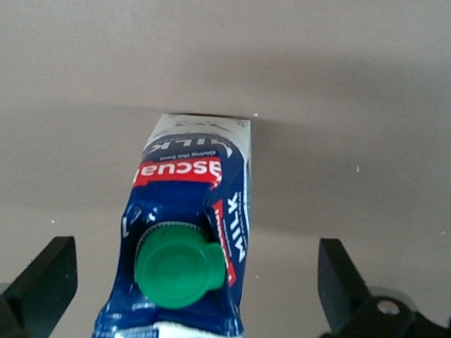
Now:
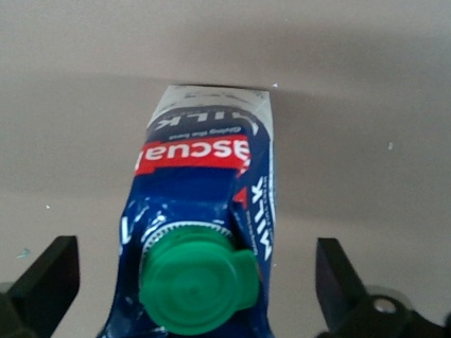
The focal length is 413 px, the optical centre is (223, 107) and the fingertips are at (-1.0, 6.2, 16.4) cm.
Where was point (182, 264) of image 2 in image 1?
[167, 253]
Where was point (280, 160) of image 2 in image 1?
[257, 180]
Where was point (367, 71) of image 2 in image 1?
[337, 102]
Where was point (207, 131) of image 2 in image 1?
[189, 154]
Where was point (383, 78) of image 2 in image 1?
[351, 108]
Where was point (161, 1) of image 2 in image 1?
[157, 41]
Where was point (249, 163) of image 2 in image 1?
[221, 179]
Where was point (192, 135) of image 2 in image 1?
[178, 156]
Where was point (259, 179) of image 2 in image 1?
[234, 194]
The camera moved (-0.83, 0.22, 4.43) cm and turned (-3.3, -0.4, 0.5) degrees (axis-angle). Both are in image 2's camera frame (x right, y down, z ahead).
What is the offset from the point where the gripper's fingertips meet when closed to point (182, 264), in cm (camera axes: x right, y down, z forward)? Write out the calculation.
In image 1: (167, 253)
Lens distortion: small
Corrected for the turn = (167, 253) rotated by (3.3, 0.4, -0.5) degrees = (172, 227)
Disparity in y = 227 - 264 = -37 px
Pixels from centre = 227 - 107 = 120 px
Depth = (focal length * move down - pixels from centre * move ahead) / disparity = (413 * 0.22 - 120 * 4.43) / (-37) = (90.86 - 531.6) / (-37) = -440.74 / (-37) = 11.9 cm
Right of the camera = (x - centre x) * depth / focal length = (182 - 223) * 11.9 / 413 = -1.2 cm
Down from the camera = (y - centre y) * depth / focal length = (264 - 107) * 11.9 / 413 = 4.5 cm
Offset = (right, down, depth) - fingertips = (-1.2, 4.5, 11.9) - (-1.0, 6.2, 16.4) = (-0.2, -1.7, -4.5) cm
Between the fingers? no
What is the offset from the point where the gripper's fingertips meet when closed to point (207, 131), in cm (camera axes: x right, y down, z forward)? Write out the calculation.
In image 1: (189, 154)
Lens distortion: small, but the shift is too small to rely on once the turn is undone
Depth ≈ 16.3 cm
Right of the camera = (x - centre x) * depth / focal length = (207 - 223) * 16.3 / 413 = -0.6 cm
Down from the camera = (y - centre y) * depth / focal length = (131 - 107) * 16.3 / 413 = 0.9 cm
Offset = (right, down, depth) - fingertips = (-0.6, 0.9, 16.3) - (-1.0, 6.2, 16.4) = (0.4, -5.3, -0.1) cm
Between the fingers? no
